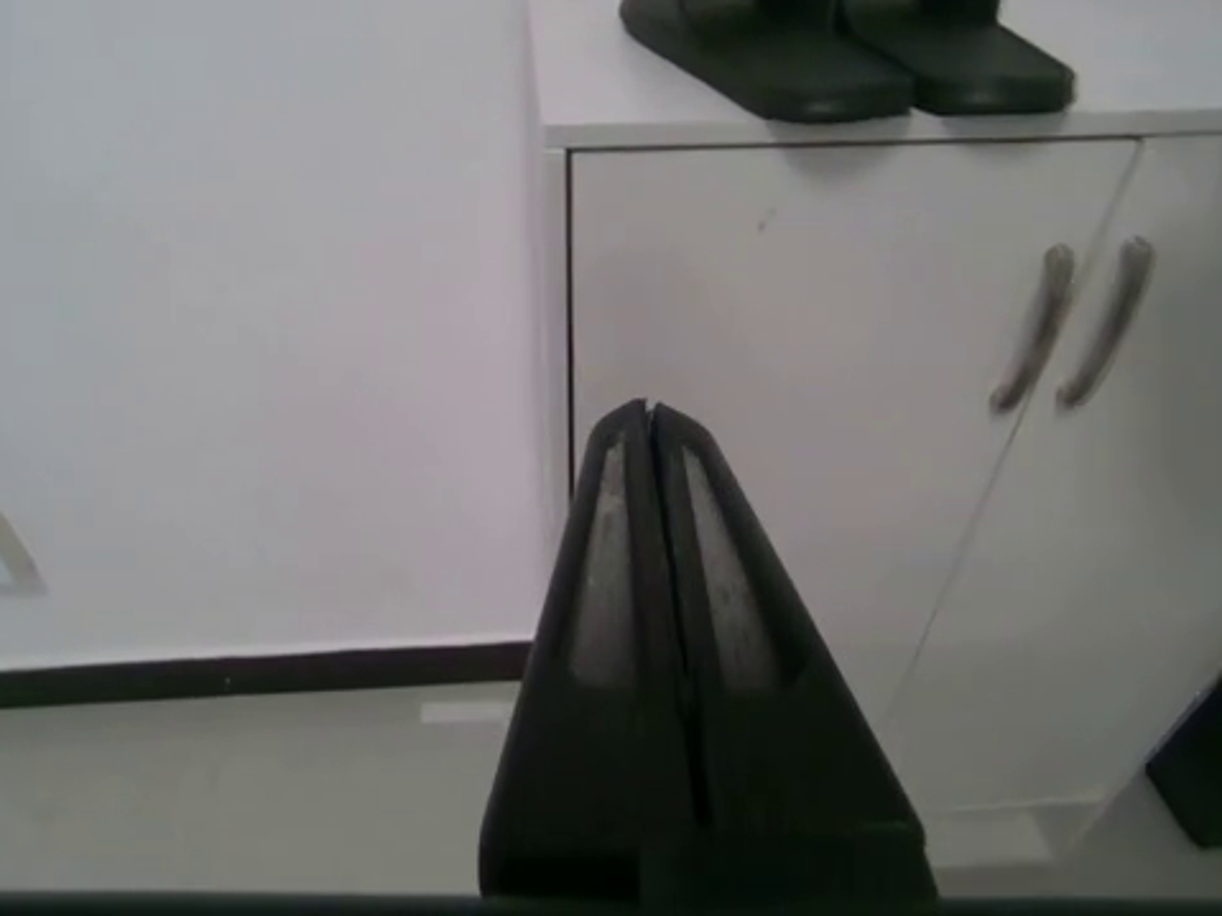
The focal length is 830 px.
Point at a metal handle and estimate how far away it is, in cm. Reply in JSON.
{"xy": [1136, 256], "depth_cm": 38.1}
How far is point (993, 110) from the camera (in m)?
0.330
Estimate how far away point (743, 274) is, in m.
0.377
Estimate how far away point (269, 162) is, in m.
0.601
